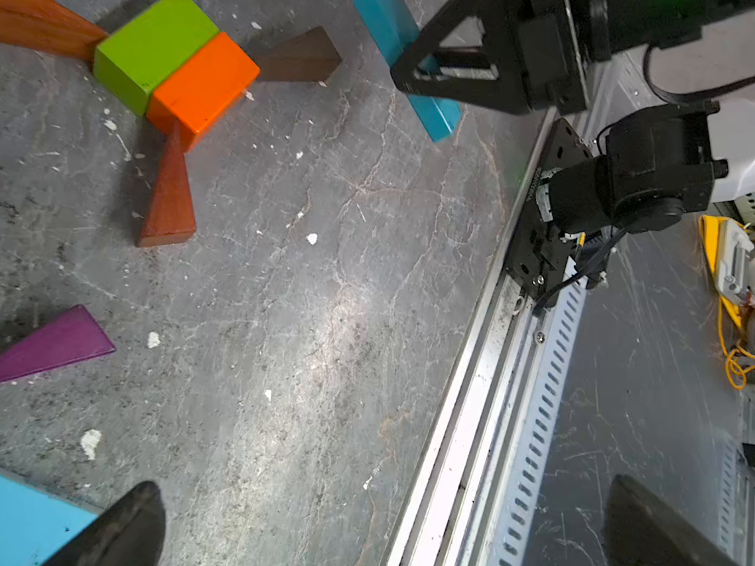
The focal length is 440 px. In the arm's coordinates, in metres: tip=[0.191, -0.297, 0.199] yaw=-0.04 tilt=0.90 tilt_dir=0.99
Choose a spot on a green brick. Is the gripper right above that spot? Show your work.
Green brick: pixel (167, 34)
Where the gripper would land: (199, 436)
Gap right in the picture ≈ -0.045 m
Gap up in the picture ≈ 0.196 m
Picture right, in the arm's axes = (cos(yaw), sin(yaw)) = (cos(-0.04), sin(-0.04)) = (0.999, -0.040)
Picture up, in the arm's axes = (-sin(yaw), cos(yaw)) = (0.040, 0.999)
Move = gap right · picture right + gap up · picture up = -0.045 · (0.999, -0.040) + 0.196 · (0.040, 0.999) = (-0.037, 0.198) m
Goal = tip + move = (0.191, -0.297) + (-0.037, 0.198) = (0.154, -0.099) m
Distance to move = √((-0.037)² + 0.198²) = 0.201 m
Lined up (within 0.02 m)? 0.201 ≥ 0.02, so no
